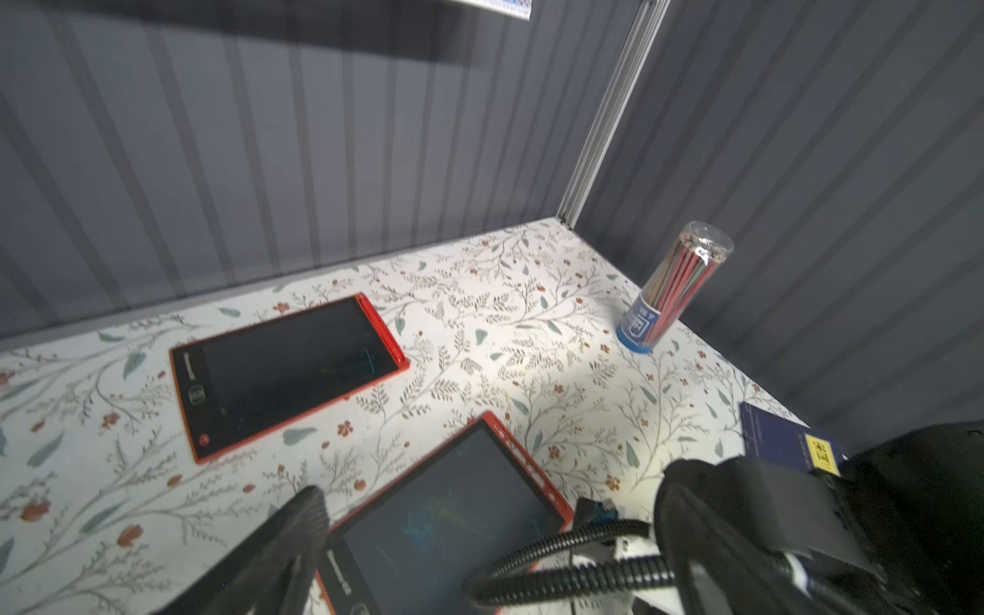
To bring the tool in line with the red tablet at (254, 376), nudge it left.
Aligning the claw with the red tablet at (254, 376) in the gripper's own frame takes 0.266 meters left and 0.154 meters down.
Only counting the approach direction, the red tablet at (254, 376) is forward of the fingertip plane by 0.250 meters.
